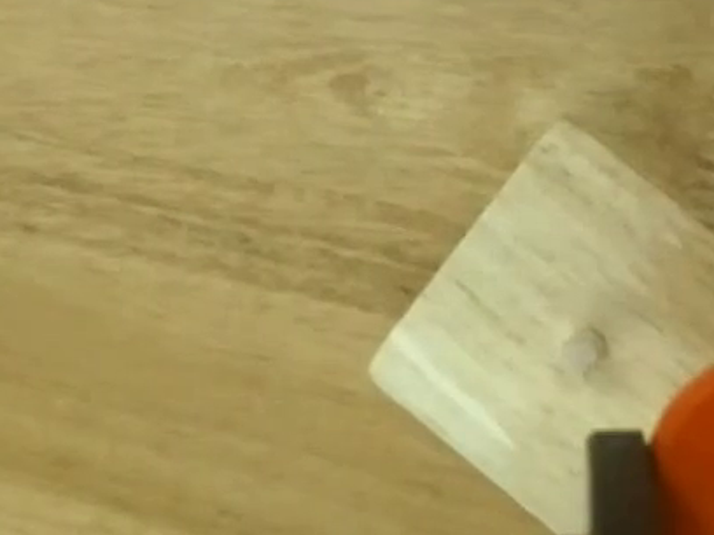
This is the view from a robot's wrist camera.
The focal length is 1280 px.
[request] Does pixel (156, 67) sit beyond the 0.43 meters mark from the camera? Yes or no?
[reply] no
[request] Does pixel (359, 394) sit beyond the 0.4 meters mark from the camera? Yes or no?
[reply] no
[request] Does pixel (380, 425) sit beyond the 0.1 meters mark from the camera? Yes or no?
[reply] yes
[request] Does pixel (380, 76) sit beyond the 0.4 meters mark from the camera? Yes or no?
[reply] no
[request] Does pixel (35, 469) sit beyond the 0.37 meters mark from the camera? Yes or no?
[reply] no
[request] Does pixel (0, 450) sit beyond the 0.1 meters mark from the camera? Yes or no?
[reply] yes
